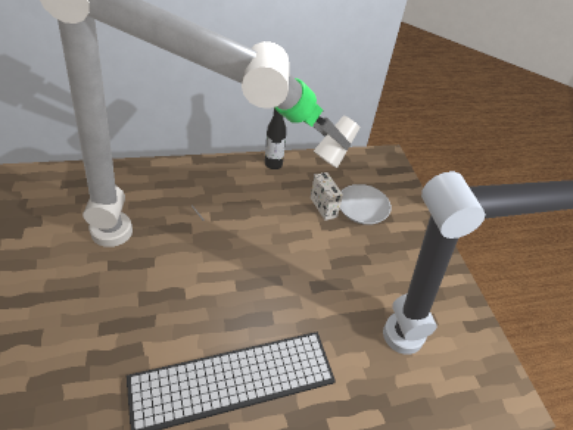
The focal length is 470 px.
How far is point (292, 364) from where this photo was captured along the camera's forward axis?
3.466 ft

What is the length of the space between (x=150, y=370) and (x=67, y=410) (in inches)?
6.75

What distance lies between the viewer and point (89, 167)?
1.085 metres

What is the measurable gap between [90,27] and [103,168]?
1.072 ft

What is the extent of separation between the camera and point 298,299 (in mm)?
1194

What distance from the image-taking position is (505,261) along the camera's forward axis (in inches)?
86.79

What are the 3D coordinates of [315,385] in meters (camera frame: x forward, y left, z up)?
(1.027, -0.067, -0.378)

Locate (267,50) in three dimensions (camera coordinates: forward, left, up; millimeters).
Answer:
(808, 30, 276)

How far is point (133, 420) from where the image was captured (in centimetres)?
94.8

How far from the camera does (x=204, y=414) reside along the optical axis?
966mm

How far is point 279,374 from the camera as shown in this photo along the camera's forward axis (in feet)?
3.402

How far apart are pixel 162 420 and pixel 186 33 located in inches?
28.85

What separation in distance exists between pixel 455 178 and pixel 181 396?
2.296ft

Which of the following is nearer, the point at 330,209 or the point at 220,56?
the point at 220,56

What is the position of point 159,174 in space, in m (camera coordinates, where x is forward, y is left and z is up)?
(1.459, 0.380, 0.121)

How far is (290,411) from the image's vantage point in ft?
3.270

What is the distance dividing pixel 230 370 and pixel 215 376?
34 millimetres

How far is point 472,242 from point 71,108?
1.820 metres

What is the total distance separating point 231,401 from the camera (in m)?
0.986
